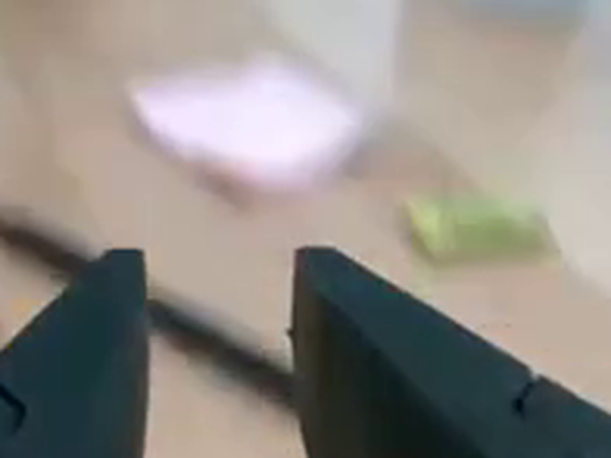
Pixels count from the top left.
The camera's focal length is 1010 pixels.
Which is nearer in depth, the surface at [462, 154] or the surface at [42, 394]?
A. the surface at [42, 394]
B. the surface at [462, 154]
A
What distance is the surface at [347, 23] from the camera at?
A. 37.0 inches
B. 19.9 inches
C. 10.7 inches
B
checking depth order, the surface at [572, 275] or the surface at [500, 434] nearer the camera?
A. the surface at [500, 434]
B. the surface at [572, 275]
A
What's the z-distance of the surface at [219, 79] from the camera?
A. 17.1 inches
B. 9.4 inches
A
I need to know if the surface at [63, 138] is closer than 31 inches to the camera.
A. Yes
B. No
A
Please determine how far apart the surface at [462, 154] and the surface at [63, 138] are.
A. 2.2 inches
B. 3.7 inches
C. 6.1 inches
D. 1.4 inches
C
